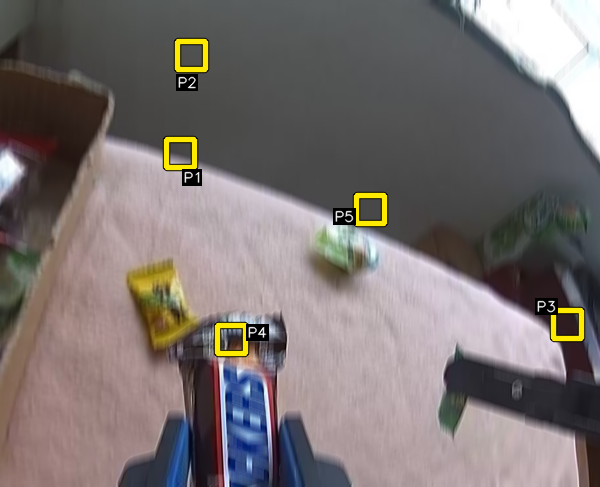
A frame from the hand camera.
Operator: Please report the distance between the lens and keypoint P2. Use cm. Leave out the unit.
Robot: 61.6
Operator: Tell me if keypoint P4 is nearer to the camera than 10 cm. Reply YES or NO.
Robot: NO.
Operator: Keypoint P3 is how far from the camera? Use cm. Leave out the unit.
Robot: 74.5
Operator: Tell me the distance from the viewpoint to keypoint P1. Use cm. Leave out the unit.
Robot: 78.5
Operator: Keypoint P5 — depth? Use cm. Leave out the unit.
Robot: 93.4
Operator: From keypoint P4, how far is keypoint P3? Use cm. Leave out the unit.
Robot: 88.9
